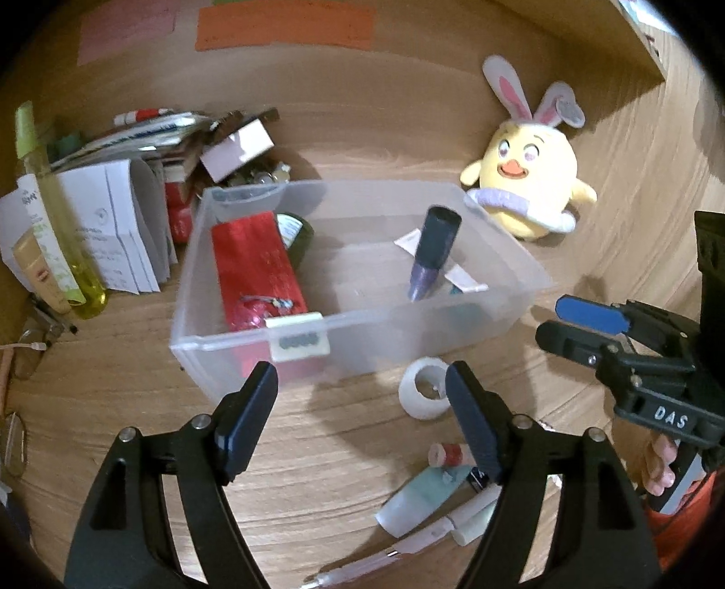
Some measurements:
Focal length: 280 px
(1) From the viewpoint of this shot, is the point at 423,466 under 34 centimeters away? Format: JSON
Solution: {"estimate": true}
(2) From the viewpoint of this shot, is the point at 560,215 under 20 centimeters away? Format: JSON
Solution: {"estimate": false}
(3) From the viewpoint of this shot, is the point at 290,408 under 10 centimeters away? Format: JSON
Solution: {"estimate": false}
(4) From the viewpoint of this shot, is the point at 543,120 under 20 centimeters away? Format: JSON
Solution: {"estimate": false}
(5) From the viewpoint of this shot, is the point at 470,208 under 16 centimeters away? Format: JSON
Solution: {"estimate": false}
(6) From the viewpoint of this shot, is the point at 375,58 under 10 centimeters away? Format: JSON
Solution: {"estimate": false}
